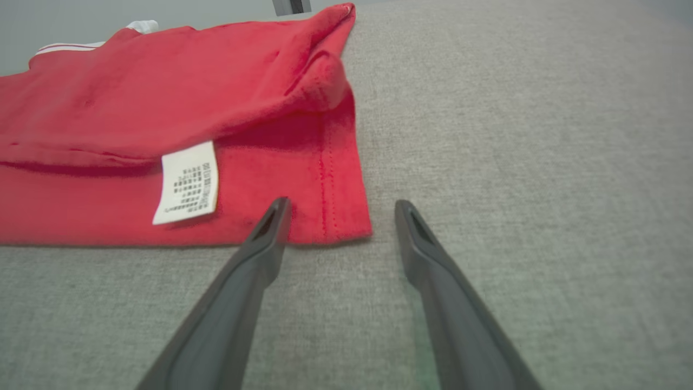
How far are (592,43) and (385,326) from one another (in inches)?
9.70

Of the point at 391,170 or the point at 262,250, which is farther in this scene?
the point at 391,170

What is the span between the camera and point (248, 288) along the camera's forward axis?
7.2 cm

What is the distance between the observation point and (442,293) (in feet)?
0.229

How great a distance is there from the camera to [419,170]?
121 mm

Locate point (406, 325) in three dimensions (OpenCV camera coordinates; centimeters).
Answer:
(1.9, 3.6, 8.6)

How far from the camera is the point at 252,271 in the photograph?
0.076m

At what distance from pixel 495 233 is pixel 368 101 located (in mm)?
101

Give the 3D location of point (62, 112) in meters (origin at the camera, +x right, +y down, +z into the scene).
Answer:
(-0.216, -0.077, 0.190)

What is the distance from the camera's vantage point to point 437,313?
68 millimetres

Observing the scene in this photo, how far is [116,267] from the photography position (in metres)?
0.108

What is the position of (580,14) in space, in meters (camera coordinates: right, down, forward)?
(0.195, -0.168, 0.214)

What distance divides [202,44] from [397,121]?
0.730 feet

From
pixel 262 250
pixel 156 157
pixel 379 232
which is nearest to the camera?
pixel 262 250

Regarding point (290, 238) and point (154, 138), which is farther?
point (154, 138)

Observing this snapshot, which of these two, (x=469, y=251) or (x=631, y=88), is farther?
(x=631, y=88)

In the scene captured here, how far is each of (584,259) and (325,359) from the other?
9.6 cm

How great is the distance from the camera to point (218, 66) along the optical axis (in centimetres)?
21.5

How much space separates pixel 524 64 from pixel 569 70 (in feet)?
0.086

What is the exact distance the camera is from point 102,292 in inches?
4.01

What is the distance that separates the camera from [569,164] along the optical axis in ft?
0.381

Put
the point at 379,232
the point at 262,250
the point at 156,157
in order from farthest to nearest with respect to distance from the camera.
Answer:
the point at 156,157 > the point at 379,232 > the point at 262,250

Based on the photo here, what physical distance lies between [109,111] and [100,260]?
0.466 feet
